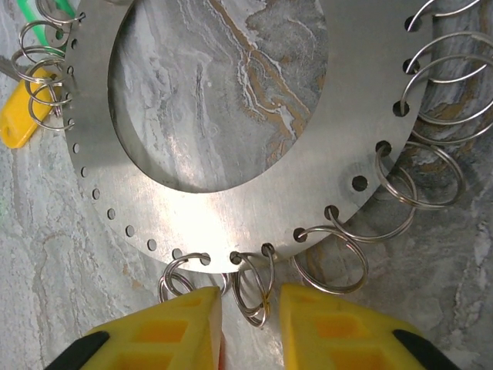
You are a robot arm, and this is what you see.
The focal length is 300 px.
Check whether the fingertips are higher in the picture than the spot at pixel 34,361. Yes.
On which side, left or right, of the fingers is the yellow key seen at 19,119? Looks like left.
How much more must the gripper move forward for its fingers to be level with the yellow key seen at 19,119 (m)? About 0.08 m along the axis.
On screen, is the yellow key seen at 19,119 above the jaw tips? Yes.
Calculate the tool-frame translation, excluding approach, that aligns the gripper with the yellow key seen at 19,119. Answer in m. Move 0.11 m to the left and 0.04 m up.
